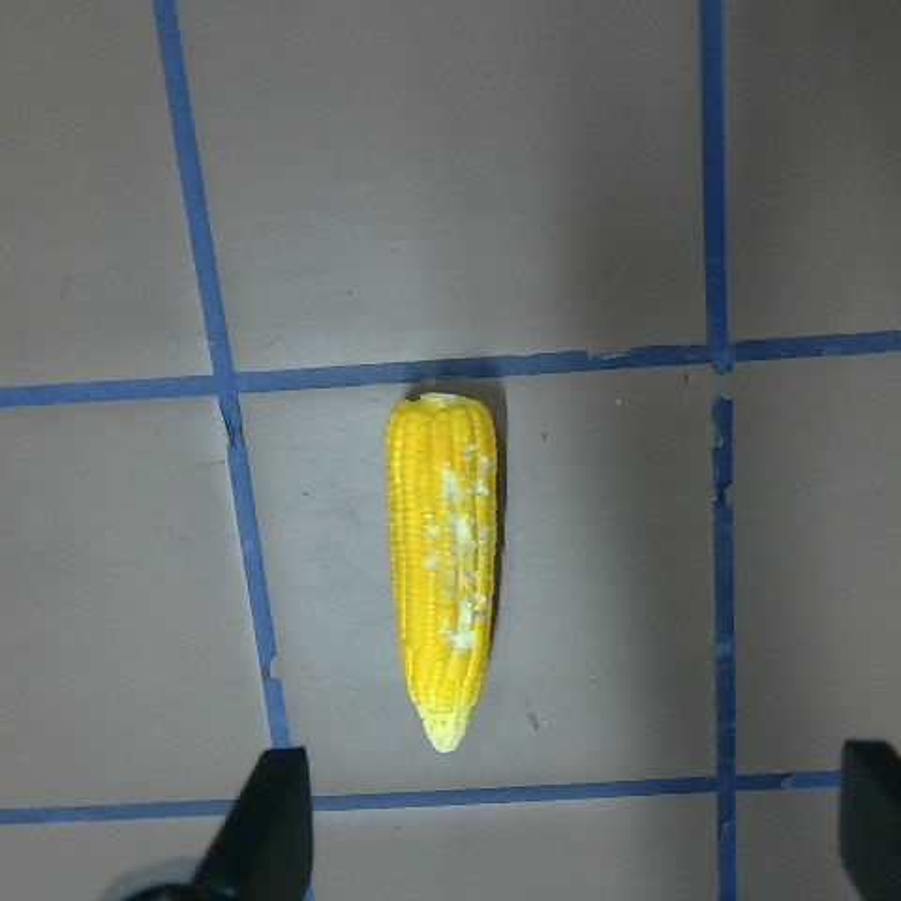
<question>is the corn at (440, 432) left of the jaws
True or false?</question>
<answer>true</answer>
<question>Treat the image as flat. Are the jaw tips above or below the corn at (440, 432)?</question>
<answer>below</answer>
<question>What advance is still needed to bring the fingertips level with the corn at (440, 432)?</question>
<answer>approx. 21.6 centimetres</answer>
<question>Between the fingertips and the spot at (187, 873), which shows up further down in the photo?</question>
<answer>the spot at (187, 873)</answer>
